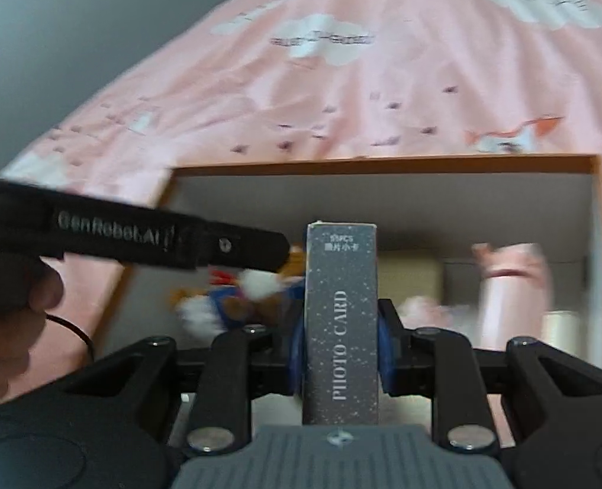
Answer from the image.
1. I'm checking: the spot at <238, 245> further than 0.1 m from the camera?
yes
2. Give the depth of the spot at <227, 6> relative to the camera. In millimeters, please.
950 mm
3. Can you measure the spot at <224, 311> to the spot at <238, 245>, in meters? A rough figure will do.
0.13 m
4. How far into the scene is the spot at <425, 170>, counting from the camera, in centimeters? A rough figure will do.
23 cm
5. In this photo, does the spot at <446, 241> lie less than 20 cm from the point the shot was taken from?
no
